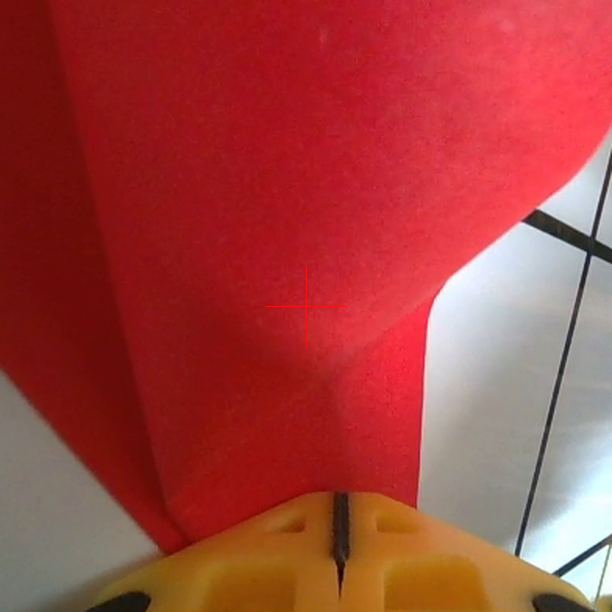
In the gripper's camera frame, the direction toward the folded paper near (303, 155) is up.
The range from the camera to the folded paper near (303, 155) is 3 inches.
